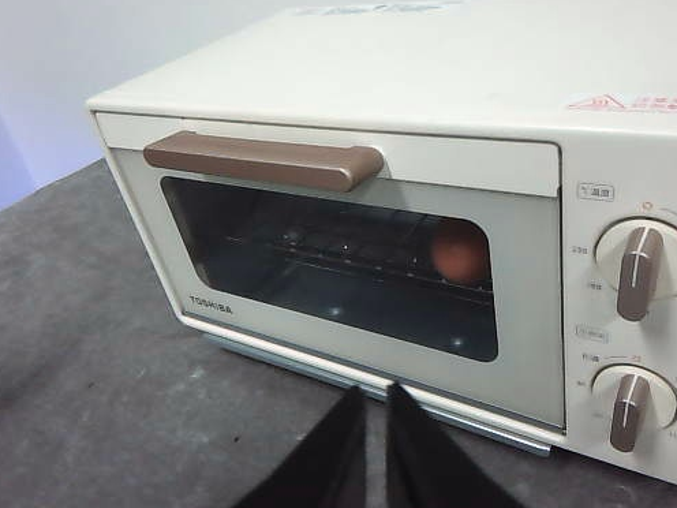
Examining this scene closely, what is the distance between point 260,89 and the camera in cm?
33.5

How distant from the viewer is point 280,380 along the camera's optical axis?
439 millimetres

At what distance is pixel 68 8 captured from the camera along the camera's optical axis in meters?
0.93

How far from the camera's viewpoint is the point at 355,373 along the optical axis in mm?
384

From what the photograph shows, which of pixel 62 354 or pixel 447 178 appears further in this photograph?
pixel 62 354

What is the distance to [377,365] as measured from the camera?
370 mm

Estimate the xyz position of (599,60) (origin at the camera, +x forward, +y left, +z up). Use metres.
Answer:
(0.271, -0.117, 0.087)

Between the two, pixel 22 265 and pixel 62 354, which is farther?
pixel 22 265

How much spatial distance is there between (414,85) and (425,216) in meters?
0.06

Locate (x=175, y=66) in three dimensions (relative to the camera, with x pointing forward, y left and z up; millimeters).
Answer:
(416, 108, 124)

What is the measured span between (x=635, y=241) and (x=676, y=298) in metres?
0.03

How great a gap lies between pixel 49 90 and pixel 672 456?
3.467 feet

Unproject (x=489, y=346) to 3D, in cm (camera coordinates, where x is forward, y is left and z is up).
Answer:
(30.9, -7.7, -4.7)

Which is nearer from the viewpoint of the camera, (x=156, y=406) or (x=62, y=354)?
(x=156, y=406)

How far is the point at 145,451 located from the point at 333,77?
26.6 centimetres

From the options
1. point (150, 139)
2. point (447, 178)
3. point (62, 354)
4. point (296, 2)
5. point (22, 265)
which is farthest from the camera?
point (296, 2)

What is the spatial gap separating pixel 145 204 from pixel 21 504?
0.661ft

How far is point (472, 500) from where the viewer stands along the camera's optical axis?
78mm

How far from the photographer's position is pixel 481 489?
0.08 metres

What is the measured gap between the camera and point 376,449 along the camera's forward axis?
370 millimetres

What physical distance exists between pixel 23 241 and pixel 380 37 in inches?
20.75

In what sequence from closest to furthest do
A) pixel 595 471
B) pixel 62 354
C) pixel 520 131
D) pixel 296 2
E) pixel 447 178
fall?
1. pixel 520 131
2. pixel 447 178
3. pixel 595 471
4. pixel 62 354
5. pixel 296 2

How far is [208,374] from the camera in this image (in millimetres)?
460
